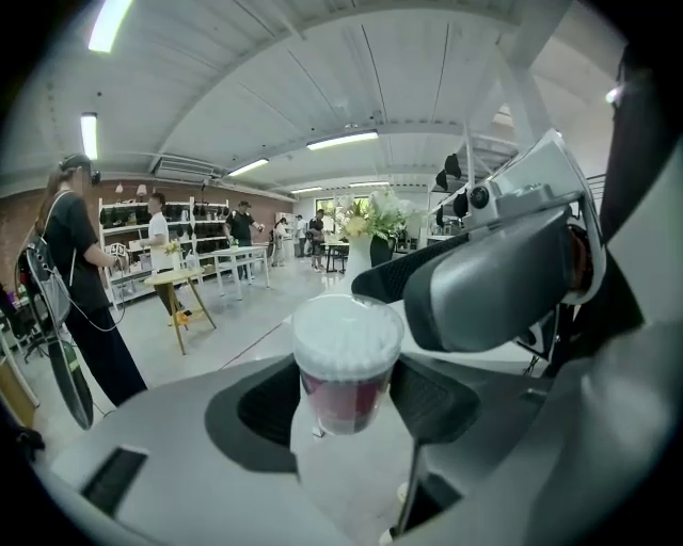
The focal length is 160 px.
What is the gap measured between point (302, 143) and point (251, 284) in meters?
3.009

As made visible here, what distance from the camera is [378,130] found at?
6.773ft

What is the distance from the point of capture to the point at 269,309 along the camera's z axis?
2.075m

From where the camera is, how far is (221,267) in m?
2.269

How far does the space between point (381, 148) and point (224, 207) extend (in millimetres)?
3999

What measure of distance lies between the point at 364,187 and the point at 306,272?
121.61 inches

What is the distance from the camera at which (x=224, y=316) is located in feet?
5.900

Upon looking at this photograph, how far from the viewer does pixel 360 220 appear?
42.2 centimetres

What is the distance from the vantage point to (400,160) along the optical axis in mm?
3292

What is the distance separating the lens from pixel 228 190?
372.1 cm

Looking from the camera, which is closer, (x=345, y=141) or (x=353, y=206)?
(x=353, y=206)

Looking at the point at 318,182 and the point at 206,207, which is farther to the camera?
the point at 318,182

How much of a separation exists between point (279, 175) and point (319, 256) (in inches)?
109.24

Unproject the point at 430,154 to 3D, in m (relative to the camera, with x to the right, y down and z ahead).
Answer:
(1.923, -2.627, 2.773)

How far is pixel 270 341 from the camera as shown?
1.431 metres

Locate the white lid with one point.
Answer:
(349, 339)

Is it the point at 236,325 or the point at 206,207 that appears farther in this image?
the point at 206,207

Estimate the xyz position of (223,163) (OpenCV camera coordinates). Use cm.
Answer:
(-286.8, -267.7, 291.0)
